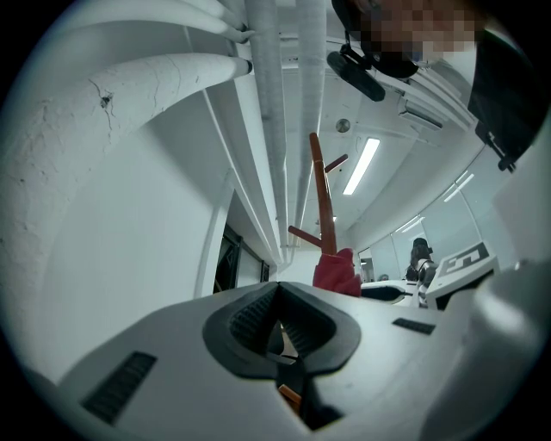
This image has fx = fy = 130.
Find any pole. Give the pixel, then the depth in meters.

[322, 201], 0.29 m

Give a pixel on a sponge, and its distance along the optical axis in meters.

I don't see the sponge anywhere in the frame.

